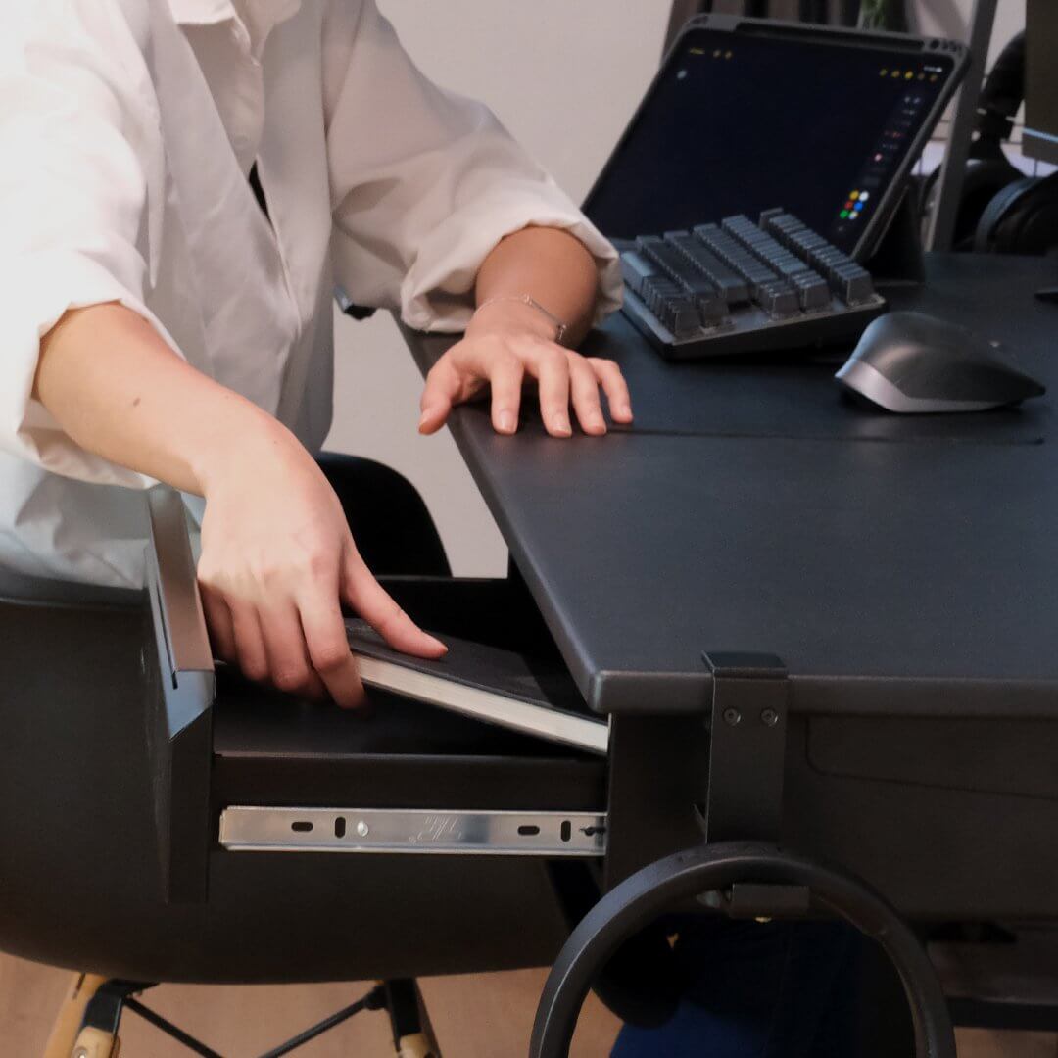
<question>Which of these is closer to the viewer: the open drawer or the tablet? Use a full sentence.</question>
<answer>Of the open drawer and the tablet, nearest the camera position is the open drawer.</answer>
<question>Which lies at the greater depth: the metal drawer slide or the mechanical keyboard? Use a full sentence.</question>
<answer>Between the metal drawer slide and the mechanical keyboard, the one lying at greater depth is the mechanical keyboard.</answer>
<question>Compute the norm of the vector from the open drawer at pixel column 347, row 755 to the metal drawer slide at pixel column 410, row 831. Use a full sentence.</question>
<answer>The open drawer at pixel column 347, row 755 and the metal drawer slide at pixel column 410, row 831 are 0.04 m apart.</answer>
